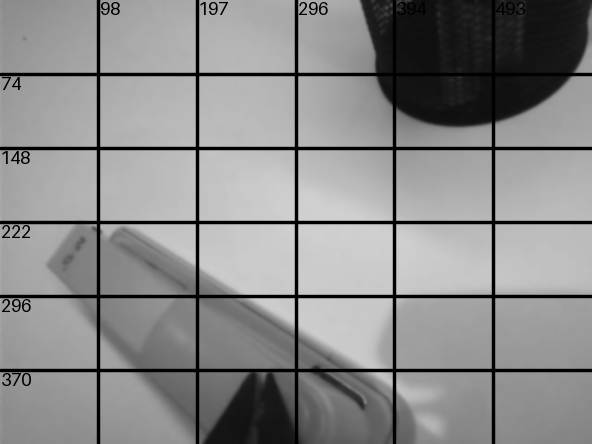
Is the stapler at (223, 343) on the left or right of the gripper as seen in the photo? Left
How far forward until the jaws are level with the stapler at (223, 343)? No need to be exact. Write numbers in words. Two centimetres
